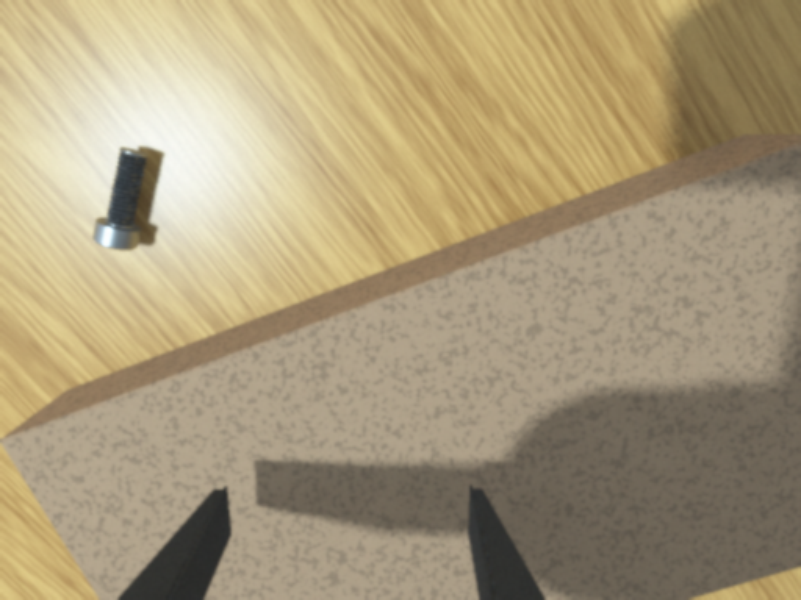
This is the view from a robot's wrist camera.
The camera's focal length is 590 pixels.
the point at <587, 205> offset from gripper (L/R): right: 64 mm
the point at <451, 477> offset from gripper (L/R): right: 27 mm
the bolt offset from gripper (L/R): left: 67 mm
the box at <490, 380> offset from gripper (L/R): right: 37 mm
